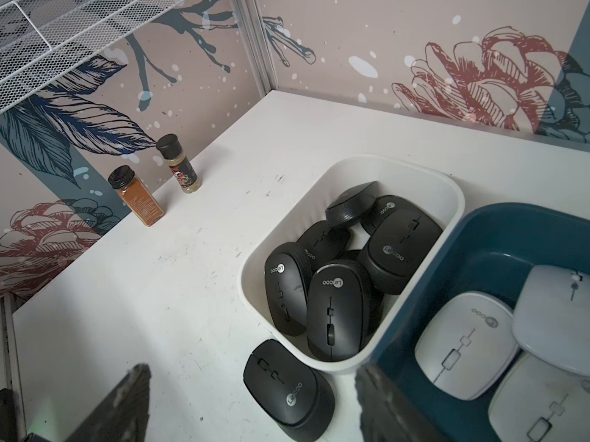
The white mice at (466,347) length? [millimeters]
=> 91 mm.
Give the depth of the white mice at (466,347) relative to the camera. [millimeters]
=> 244 mm.
If I'm looking through this camera, how far away is the blue bin? [millimeters]
=> 287 mm.
